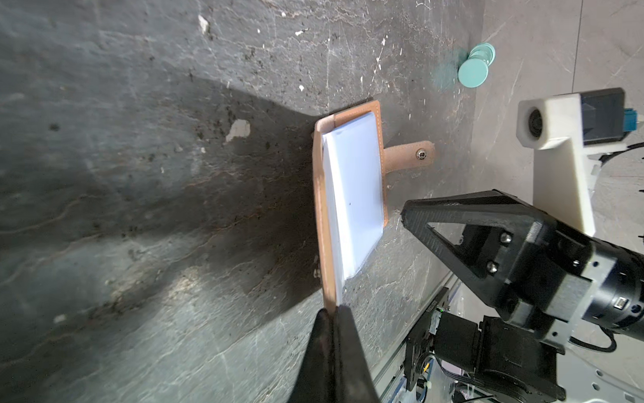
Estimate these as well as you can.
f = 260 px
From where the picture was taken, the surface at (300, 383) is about 6.7cm away.
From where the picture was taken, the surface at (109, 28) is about 7.7cm away.
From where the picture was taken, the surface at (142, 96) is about 8.6cm away.
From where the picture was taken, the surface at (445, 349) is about 38.0cm away.
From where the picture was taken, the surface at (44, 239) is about 7.5cm away.
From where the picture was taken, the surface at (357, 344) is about 7.8cm away.
